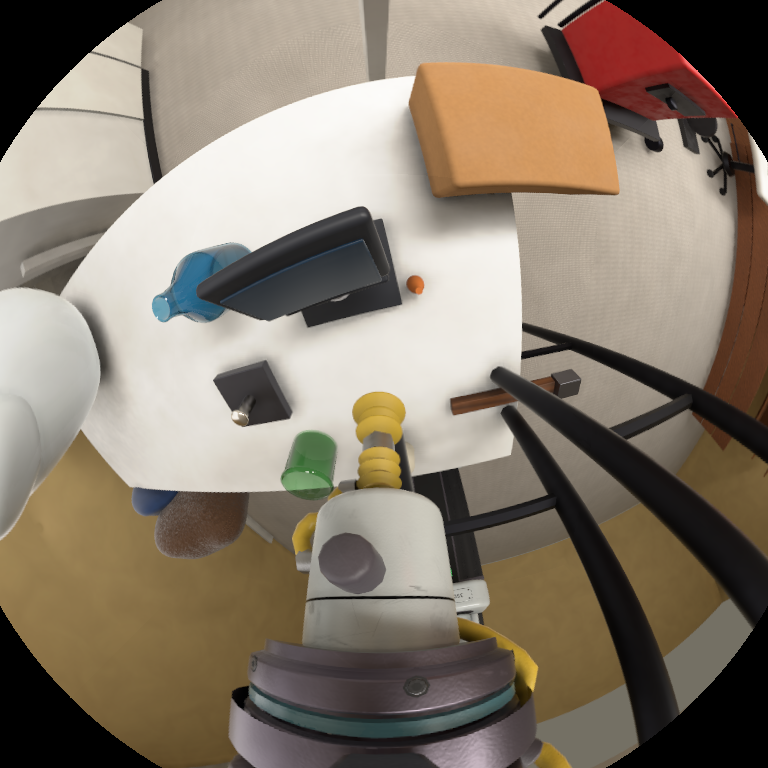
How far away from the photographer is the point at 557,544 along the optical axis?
3.081 meters

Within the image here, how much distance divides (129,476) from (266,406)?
97.5cm

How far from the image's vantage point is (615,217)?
813mm

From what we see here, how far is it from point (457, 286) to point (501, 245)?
0.097 metres

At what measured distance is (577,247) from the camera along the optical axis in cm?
94.0

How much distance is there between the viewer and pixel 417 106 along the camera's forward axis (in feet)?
0.626

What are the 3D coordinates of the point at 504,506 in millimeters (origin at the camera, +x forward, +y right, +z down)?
(2158, 1133, 1152)

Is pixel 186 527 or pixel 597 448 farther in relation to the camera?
pixel 186 527

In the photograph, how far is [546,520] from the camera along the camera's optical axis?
2.492 metres

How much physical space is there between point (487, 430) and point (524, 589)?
4050 millimetres

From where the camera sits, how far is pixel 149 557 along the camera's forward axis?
101.4 cm

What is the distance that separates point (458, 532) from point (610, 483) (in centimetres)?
337.9

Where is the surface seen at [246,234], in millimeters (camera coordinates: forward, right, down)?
(323, -207, -226)

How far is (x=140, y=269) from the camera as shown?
12.74 inches

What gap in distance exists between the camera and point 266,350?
1.425 ft

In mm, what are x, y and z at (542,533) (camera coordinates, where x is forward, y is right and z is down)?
(2738, 2113, 1993)

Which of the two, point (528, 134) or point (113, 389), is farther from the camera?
point (113, 389)

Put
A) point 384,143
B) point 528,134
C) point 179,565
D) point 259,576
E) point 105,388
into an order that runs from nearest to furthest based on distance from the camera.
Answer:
point 528,134, point 384,143, point 105,388, point 179,565, point 259,576

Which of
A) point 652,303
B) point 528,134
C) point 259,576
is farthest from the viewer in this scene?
point 259,576

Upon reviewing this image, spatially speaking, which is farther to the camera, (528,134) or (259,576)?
(259,576)

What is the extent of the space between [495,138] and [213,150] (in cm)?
39.3

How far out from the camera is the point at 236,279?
15.6cm

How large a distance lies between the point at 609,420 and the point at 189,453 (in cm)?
256.1
